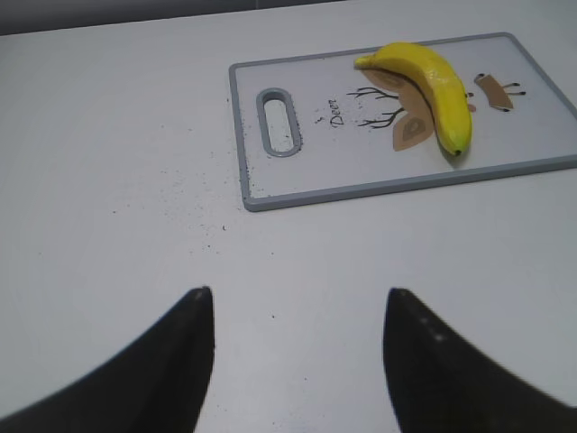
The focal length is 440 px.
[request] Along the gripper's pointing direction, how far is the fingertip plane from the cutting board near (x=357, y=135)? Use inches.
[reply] 14.3
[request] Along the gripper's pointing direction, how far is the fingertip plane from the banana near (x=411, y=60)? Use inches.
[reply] 16.3
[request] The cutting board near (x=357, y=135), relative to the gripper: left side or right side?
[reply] right
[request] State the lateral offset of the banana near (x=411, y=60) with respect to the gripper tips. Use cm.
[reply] right by 12.9
